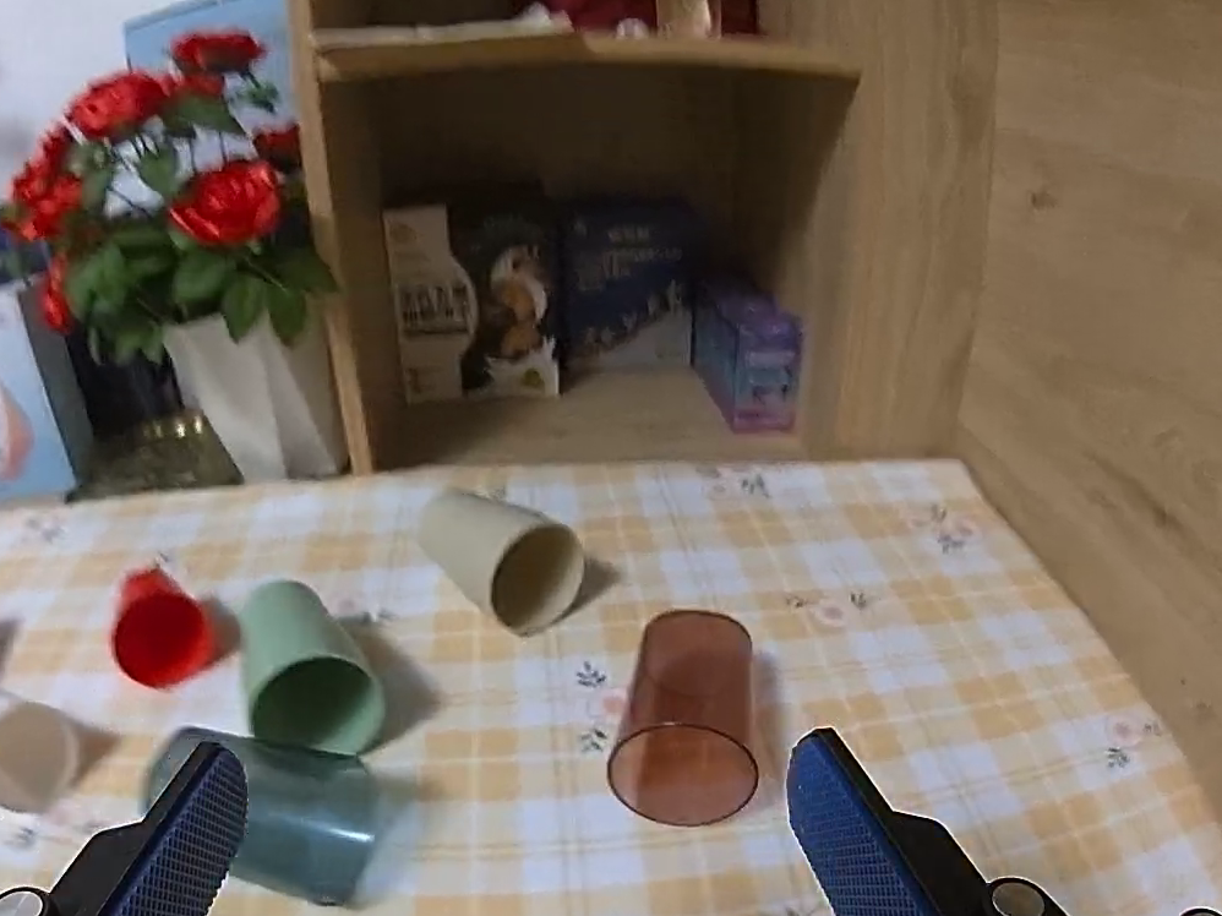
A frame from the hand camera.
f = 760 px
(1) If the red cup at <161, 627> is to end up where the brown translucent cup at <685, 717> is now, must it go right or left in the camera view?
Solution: Right
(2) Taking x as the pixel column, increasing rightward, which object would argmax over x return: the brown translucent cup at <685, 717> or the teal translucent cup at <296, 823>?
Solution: The brown translucent cup
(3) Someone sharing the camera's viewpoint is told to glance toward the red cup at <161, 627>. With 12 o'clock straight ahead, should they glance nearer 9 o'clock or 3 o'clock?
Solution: 9 o'clock
